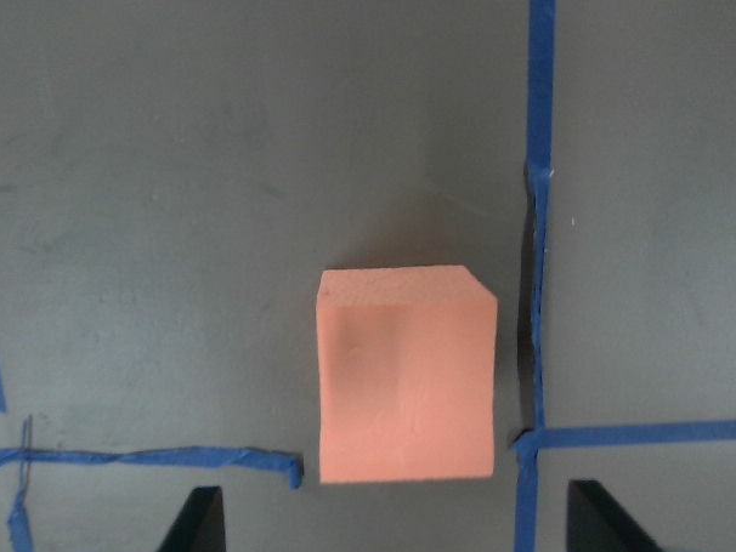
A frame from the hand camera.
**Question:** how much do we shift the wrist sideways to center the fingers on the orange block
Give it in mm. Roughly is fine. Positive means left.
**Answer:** -6

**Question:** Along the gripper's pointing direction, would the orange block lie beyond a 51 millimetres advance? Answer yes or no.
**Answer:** No

